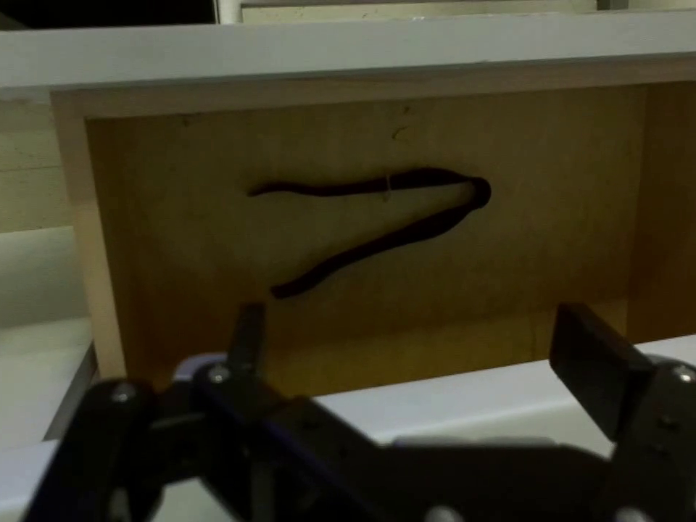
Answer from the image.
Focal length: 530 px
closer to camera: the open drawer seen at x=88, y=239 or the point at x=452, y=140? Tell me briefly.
The nearer one is the open drawer seen at x=88, y=239.

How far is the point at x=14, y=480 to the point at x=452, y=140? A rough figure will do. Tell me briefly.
The distance is about 0.31 m.

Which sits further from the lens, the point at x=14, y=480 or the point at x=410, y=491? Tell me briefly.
The point at x=14, y=480, by depth.

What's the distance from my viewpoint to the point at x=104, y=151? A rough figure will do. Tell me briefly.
Its depth is about 0.26 m.

